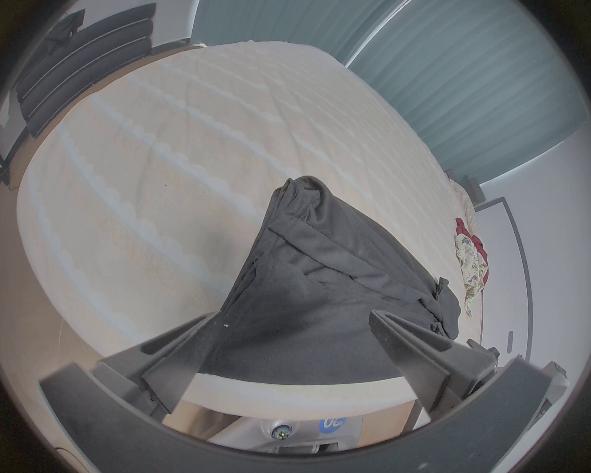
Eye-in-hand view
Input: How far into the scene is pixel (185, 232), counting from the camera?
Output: 12.7 centimetres.
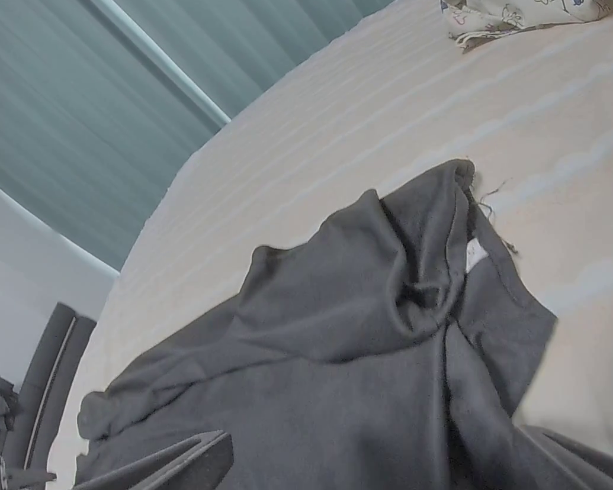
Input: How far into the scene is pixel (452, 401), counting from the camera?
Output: 10.6 centimetres.
